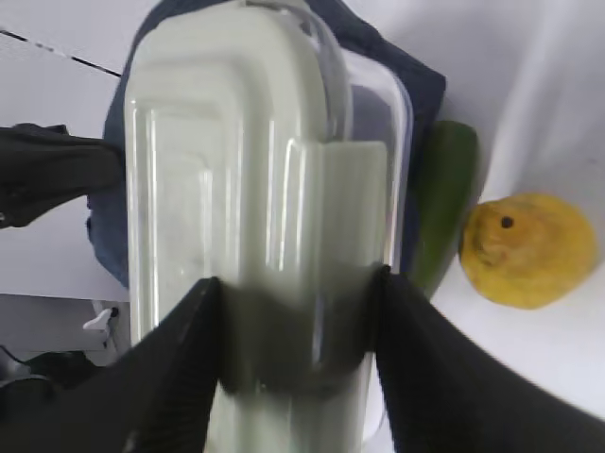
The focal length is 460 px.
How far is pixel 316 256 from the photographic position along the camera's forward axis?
0.100 m

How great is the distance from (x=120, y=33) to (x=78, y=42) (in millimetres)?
69

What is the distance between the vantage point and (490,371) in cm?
7.6

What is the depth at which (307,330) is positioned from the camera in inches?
4.09

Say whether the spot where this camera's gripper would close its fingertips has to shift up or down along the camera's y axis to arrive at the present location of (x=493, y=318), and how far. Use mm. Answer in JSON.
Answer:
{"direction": "down", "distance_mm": 50}

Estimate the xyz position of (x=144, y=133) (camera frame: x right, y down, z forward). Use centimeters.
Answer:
(-4.8, -2.3, 14.0)

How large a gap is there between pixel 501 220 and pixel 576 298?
0.267 feet

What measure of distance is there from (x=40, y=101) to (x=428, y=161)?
661 millimetres

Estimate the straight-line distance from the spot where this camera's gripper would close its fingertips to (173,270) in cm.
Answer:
4.2

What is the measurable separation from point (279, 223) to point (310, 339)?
27 mm

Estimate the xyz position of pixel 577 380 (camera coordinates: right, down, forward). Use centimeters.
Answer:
(16.1, 10.1, 27.6)

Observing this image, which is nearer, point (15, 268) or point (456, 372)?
point (456, 372)

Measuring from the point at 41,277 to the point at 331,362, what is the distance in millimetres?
797

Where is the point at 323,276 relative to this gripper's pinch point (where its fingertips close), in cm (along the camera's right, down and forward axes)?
(0.5, -1.1, -2.0)

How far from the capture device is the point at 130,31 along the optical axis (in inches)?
31.14

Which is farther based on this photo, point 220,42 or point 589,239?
point 589,239

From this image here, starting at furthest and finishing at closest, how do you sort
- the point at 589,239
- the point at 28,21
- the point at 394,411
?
the point at 28,21 → the point at 589,239 → the point at 394,411

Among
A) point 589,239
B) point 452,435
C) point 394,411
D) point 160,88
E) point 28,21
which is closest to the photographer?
point 452,435

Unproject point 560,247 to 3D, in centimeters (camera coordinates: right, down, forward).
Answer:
(14.2, 2.1, 25.9)

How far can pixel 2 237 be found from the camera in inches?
28.41

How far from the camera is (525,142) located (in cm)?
33.0

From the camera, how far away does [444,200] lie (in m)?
0.329

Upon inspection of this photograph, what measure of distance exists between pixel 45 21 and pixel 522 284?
756mm

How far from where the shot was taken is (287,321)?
0.105 meters

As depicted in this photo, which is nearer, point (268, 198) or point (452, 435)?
point (452, 435)

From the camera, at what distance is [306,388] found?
0.108 meters

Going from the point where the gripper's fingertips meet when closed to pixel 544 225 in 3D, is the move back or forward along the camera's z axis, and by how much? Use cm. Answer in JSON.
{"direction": "forward", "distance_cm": 13.6}
